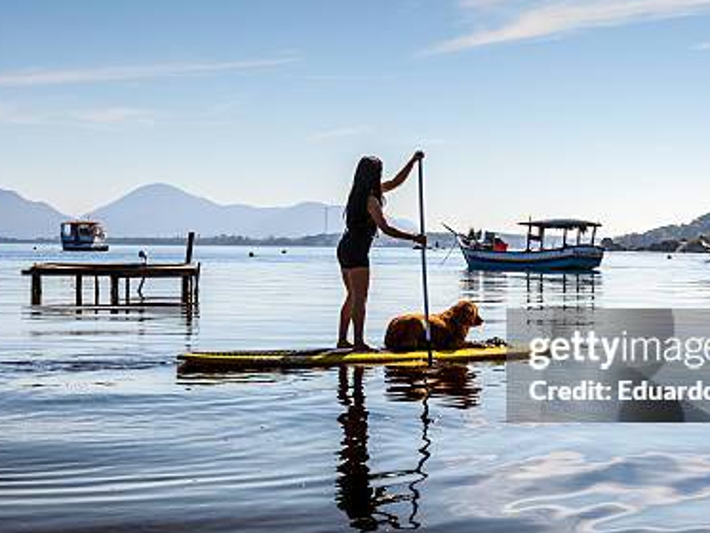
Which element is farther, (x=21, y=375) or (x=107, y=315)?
(x=107, y=315)

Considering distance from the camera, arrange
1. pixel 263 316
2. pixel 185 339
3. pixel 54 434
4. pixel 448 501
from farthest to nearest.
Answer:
pixel 263 316 → pixel 185 339 → pixel 54 434 → pixel 448 501

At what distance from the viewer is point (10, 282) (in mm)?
60608

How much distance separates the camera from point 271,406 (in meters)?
12.1

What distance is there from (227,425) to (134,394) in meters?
2.94

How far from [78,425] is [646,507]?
5913 millimetres

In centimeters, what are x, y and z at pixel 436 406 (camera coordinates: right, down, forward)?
(94, 160, 1219)

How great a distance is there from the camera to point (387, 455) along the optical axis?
9117mm

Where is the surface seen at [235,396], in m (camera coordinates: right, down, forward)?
(-1.43, 1.56, 12.91)

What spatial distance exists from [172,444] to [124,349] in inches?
434

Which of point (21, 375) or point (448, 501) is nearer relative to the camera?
point (448, 501)

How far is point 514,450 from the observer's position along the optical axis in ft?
31.0

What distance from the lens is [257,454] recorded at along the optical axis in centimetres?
915

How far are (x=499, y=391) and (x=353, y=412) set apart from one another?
2704 millimetres

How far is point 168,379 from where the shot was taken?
49.1 ft

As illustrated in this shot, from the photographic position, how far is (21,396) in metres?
13.1

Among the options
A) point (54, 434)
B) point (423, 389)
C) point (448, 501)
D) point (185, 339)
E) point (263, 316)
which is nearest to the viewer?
point (448, 501)

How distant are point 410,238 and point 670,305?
2677cm

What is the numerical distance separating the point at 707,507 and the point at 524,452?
2279 millimetres

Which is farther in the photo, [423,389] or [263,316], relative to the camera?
[263,316]

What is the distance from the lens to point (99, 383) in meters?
14.6

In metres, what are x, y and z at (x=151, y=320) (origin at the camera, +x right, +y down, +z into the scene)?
(-5.72, 1.52, 30.35)

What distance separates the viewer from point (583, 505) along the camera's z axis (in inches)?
286
